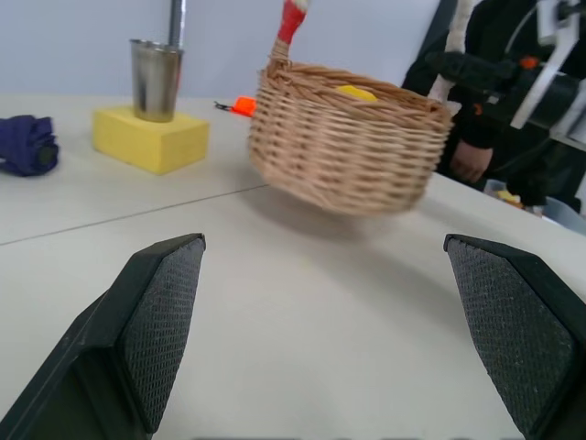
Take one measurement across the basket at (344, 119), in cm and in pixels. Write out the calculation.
Real size ≈ 16.9 cm
Edges: (260, 81), (437, 162)
Size in the image = √((437 − 260)² + (162 − 81)²) = 195 px
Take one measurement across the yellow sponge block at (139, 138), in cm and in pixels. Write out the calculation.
Real size ≈ 13.3 cm
Edges: (93, 132), (206, 149)
Size in the image = √((206 − 93)² + (149 − 132)²) = 114 px
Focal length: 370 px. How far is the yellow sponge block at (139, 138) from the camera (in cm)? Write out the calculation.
Distance from the camera = focal length × real size ÷ size in the image = 370 × 13.3 ÷ 114 = 43.2 cm
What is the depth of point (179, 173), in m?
0.428
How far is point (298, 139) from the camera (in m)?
0.301
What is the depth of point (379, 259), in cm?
34.7
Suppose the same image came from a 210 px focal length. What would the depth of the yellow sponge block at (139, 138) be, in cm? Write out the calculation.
Distance from the camera = focal length × real size ÷ size in the image = 210 × 13.3 ÷ 114 = 24.5 cm
